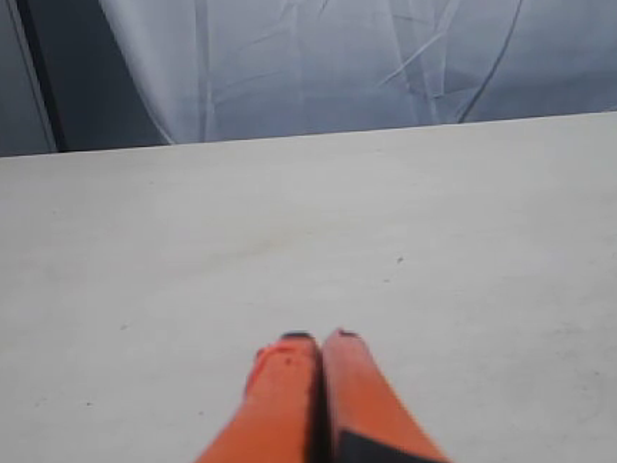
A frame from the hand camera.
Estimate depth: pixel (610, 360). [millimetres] 394 millimeters.
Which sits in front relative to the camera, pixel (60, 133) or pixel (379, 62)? Pixel (379, 62).
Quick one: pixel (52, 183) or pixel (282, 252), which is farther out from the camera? Pixel (52, 183).
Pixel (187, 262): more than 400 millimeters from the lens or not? Yep.
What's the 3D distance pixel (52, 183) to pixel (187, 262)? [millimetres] 213 millimeters.
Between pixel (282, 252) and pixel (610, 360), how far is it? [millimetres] 230 millimeters.
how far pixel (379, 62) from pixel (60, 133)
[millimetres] 546 millimeters.
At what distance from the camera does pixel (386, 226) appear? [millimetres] 535 millimeters.
